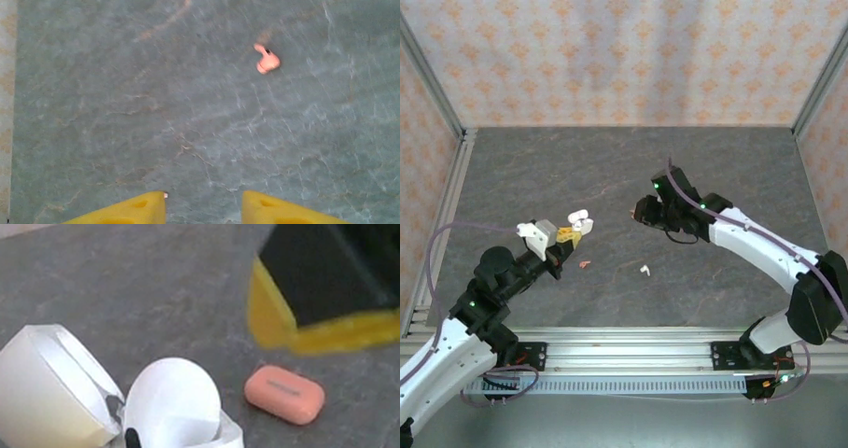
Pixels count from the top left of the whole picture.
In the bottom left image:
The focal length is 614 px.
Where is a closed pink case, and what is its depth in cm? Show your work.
Position in the image: (287, 394)
Opposite edges: (250, 377), (319, 411)
Span in pixels = √((319 - 250)² + (411 - 377)²) = 77 px
Actual span ≈ 6.0 cm
Distance from the camera = focal length × actual span / span in pixels = 614 × 6.0 / 77 = 47.8 cm
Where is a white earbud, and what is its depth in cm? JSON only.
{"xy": [174, 400], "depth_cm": 9.1}
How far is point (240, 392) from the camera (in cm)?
50.4
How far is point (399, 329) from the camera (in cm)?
26.3
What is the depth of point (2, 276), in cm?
63.3
